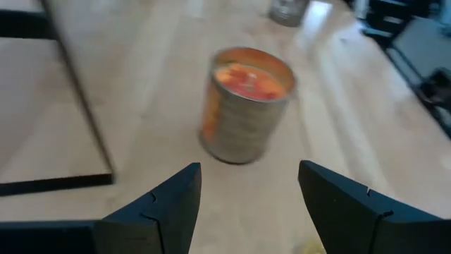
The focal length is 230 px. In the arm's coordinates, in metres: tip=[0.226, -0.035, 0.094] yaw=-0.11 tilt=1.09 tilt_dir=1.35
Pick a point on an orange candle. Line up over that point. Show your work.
Orange candle: pixel (246, 80)
Going straight down, the gripper lands at: (212, 238)
Error right in the picture: about 0.013 m
Error up in the picture: about 0.115 m
Picture right, in the arm's axes = (cos(yaw), sin(yaw)) = (cos(-0.11), sin(-0.11)) = (0.994, -0.110)
Picture up, in the arm's axes = (-sin(yaw), cos(yaw)) = (0.110, 0.994)
Move = error right * picture right + error up * picture up = 0.013 * (0.994, -0.110) + 0.115 * (0.110, 0.994) = (0.026, 0.113) m
Goal = tip + move = (0.226, -0.035) + (0.026, 0.113) = (0.252, 0.078) m
Distance to move = sqrt(0.026^2 + 0.113^2) = 0.116 m
Lined up before moving (within 0.02 m)? 0.116 >= 0.02, so no
